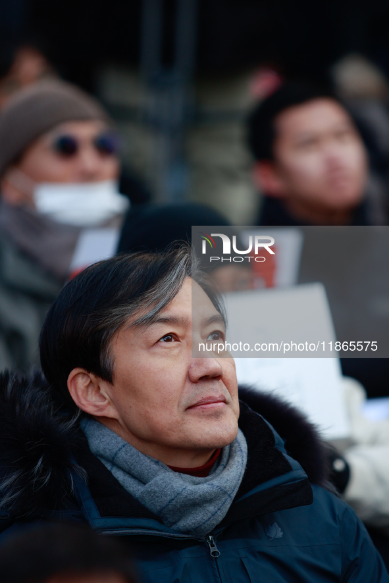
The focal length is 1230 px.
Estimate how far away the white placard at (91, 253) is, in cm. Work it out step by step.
Edges: (72, 272), (118, 229)
Physical span ≈ 30.6 cm
Span in pixels = √((118 - 72)² + (272 - 229)²) = 63 px
Distance = focal length · physical span / span in pixels = 1230 · 30.6 / 63 = 597.4 cm
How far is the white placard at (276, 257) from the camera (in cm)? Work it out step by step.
Edges: (242, 238), (303, 238)
Physical span ≈ 26.8 cm
Span in pixels = 303 - 242 = 61 px
Distance = focal length · physical span / span in pixels = 1230 · 26.8 / 61 = 540.4 cm
